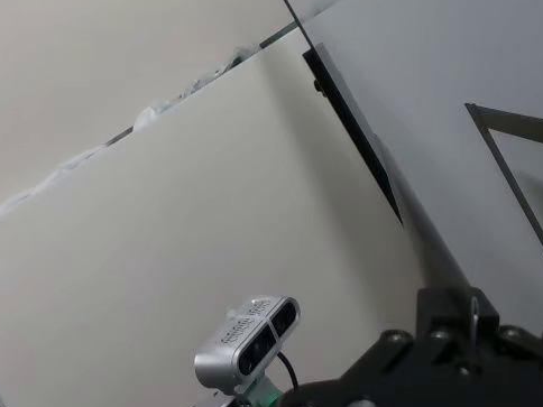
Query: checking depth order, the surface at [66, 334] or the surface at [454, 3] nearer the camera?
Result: the surface at [454, 3]
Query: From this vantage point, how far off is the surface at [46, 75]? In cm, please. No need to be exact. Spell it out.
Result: one hundred seventeen centimetres
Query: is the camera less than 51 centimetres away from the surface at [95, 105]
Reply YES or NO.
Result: NO
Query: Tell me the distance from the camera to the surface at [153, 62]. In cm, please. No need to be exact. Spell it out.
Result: one hundred sixteen centimetres
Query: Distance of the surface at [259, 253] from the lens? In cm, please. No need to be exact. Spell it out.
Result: one hundred seven centimetres
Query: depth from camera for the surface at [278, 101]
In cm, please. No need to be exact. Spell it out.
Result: one hundred four centimetres
